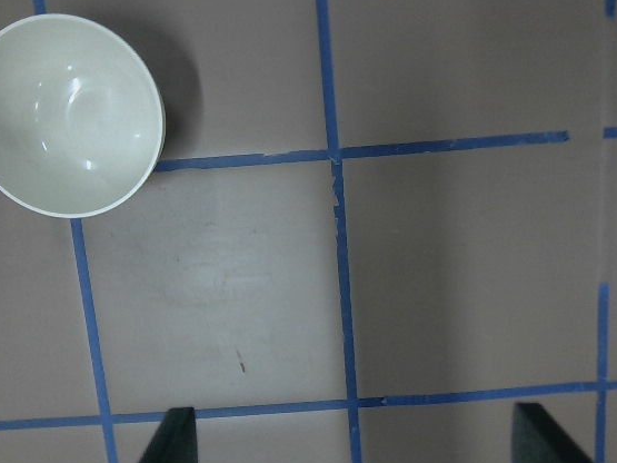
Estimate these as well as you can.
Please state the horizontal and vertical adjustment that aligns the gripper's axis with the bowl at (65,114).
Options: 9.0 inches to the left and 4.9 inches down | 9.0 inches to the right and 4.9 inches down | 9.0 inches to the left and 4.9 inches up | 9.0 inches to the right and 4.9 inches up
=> 9.0 inches to the left and 4.9 inches up
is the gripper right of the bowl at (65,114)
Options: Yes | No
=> Yes
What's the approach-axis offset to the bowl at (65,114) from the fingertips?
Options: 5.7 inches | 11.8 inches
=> 11.8 inches
